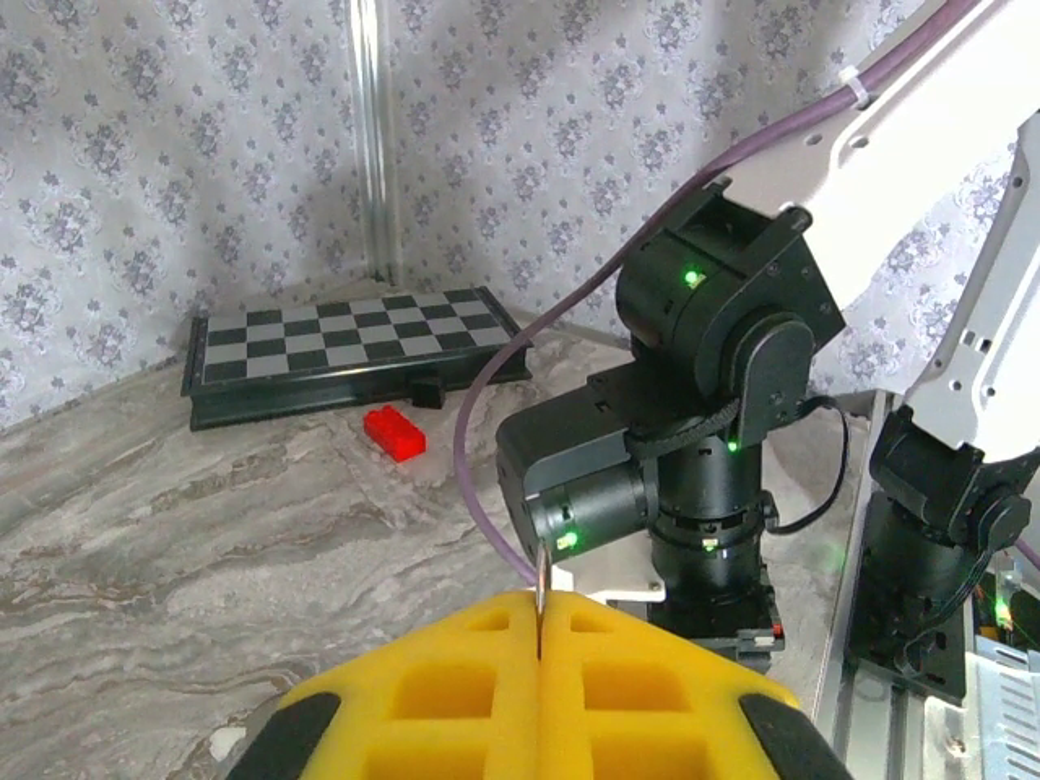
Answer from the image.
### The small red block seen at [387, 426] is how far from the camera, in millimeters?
600 mm

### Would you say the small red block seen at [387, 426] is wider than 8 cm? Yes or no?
no

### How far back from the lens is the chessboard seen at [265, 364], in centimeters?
64.6 cm

